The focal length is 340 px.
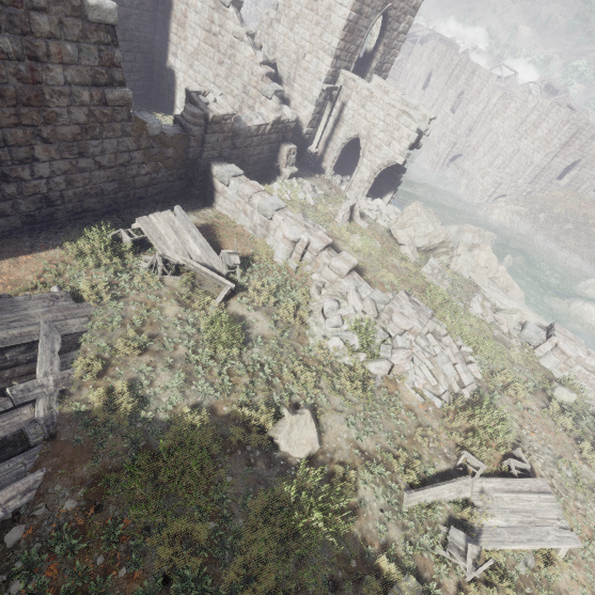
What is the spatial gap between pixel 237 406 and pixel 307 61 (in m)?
19.2

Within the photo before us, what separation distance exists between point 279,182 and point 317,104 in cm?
616

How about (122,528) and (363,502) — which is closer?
(122,528)

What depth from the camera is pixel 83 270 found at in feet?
31.0

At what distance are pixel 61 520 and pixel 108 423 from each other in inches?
64.6

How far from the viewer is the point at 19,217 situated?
9.41 metres

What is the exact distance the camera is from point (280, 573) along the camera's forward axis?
5.72 metres

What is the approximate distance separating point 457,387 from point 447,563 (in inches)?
187

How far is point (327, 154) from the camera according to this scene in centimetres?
2115

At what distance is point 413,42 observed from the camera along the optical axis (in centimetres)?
6682

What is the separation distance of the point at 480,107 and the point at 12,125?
4774 cm

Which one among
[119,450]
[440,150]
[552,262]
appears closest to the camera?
[119,450]

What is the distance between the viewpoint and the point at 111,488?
19.8ft

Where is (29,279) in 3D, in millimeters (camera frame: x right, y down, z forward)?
(-6821, -469, 8697)

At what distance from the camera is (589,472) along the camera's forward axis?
9.70 metres

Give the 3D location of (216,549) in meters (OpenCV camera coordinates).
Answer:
(-1.37, 4.26, 5.89)

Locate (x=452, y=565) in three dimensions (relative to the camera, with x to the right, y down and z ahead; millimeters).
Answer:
(3060, 5291, 6879)

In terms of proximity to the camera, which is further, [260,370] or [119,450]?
[260,370]

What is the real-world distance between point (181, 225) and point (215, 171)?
333cm

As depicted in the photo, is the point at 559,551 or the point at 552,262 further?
the point at 552,262

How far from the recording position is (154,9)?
56.0ft

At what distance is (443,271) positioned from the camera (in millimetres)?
15513

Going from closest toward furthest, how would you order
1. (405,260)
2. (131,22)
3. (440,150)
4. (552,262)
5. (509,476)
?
(509,476), (405,260), (131,22), (552,262), (440,150)
